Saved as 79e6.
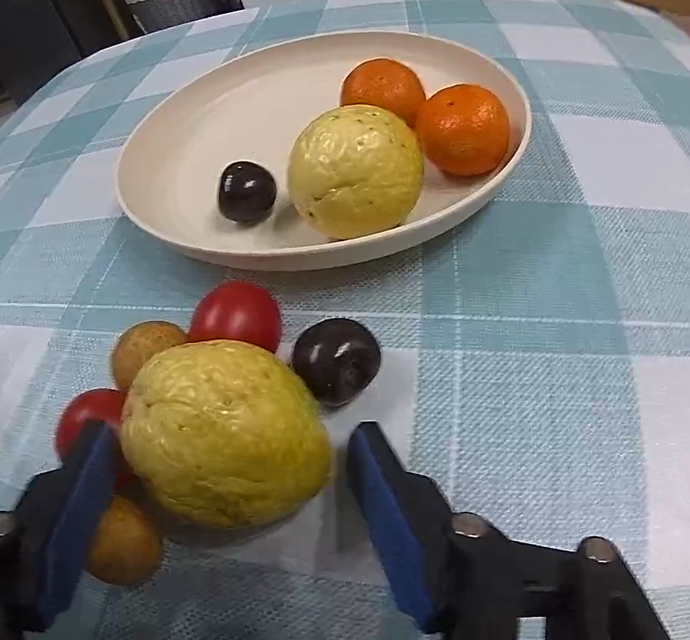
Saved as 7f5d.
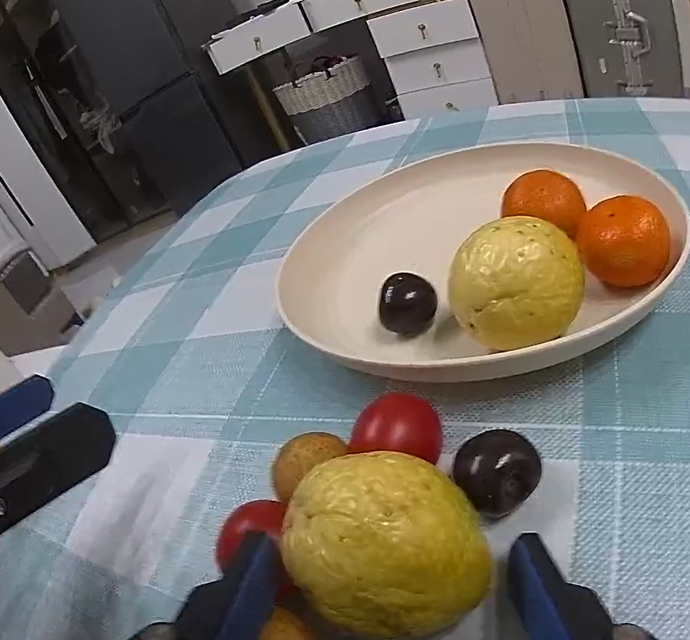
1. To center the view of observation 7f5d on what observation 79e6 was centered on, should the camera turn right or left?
right
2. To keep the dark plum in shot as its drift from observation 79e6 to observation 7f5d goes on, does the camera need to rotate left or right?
right
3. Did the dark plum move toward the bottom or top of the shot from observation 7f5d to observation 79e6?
top
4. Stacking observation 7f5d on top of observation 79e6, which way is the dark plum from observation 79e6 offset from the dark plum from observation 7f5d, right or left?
left
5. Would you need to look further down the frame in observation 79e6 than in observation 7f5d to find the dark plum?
no
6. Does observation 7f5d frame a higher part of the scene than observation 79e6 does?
yes
